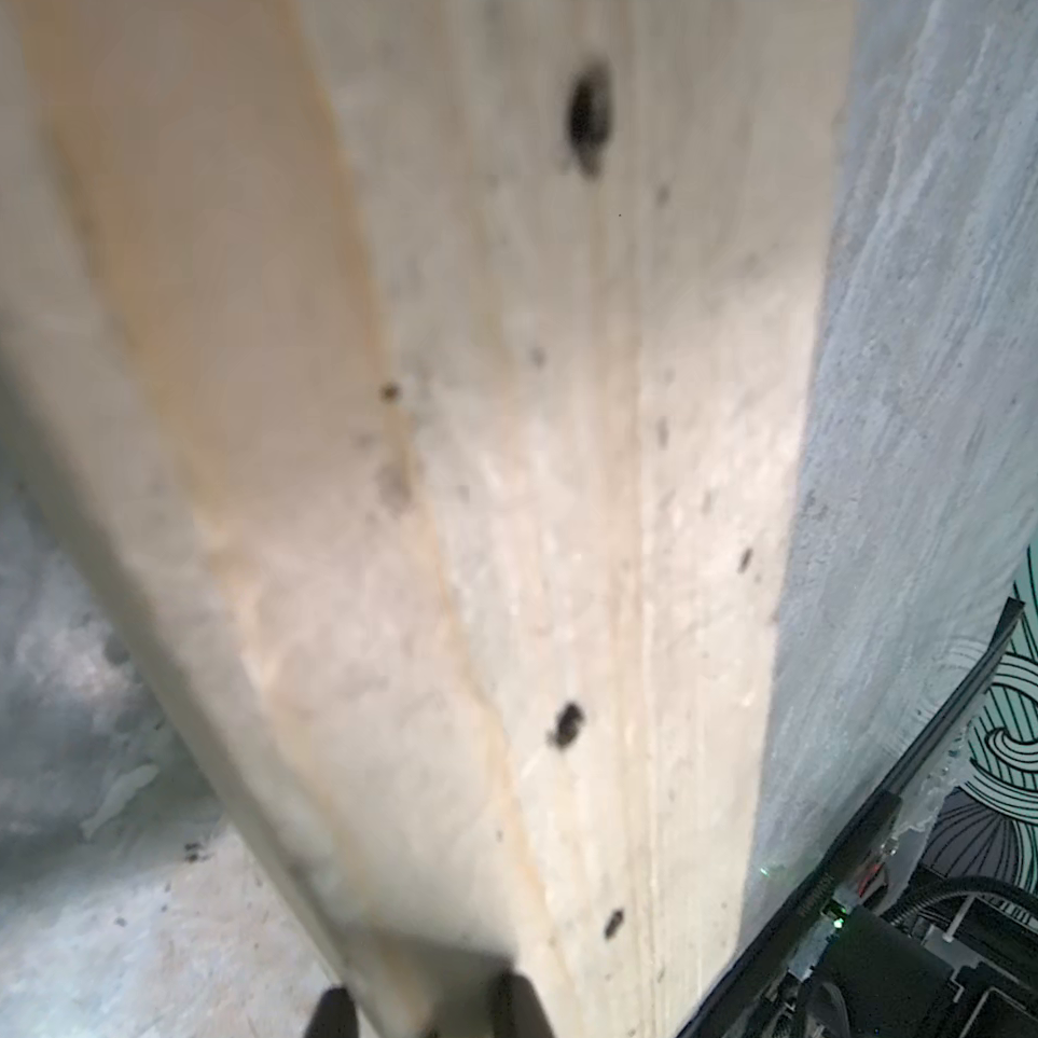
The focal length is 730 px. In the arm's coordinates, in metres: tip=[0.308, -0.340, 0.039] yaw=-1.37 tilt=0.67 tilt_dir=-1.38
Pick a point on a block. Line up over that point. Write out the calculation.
Block: pixel (406, 383)
Spot straight below the gripper: (421, 1004)
Error right in the image: about -0.006 m
Error up in the image: about 0.077 m
Image right, in the arm's axes = (cos(yaw), sin(yaw)) = (cos(-1.37), sin(-1.37)) = (0.199, -0.980)
Image up, in the arm's axes = (-sin(yaw), cos(yaw)) = (0.980, 0.199)
Move = error right * image right + error up * image up = -0.006 * (0.199, -0.980) + 0.077 * (0.980, 0.199) = (0.074, 0.021) m
Goal = tip + move = (0.308, -0.340) + (0.074, 0.021) = (0.382, -0.319) m
Length of the move = sqrt(0.074^2 + 0.021^2) = 0.077 m
Lined up already (within 0.02 m)? 0.077 >= 0.02, so no
